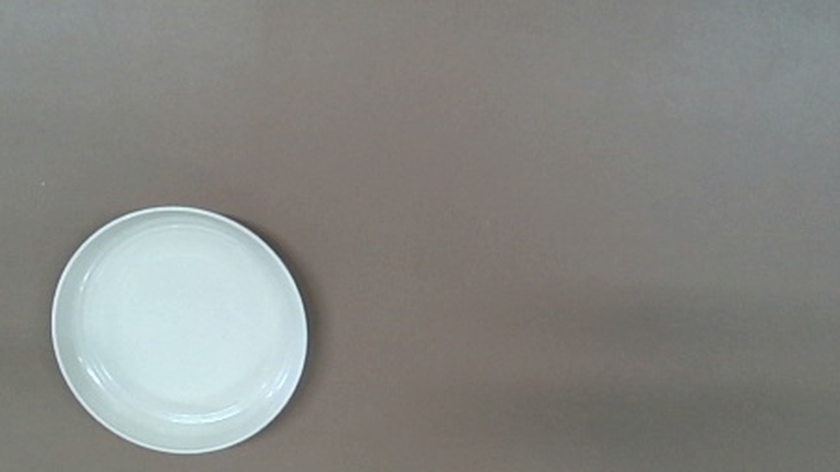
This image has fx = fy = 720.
- 100 mm wide hole, the beige plate seen at (x=180, y=328) pass or not
- No
- I want to know how far the beige plate seen at (x=180, y=328) is from the camera. In mm, please.
- About 576 mm
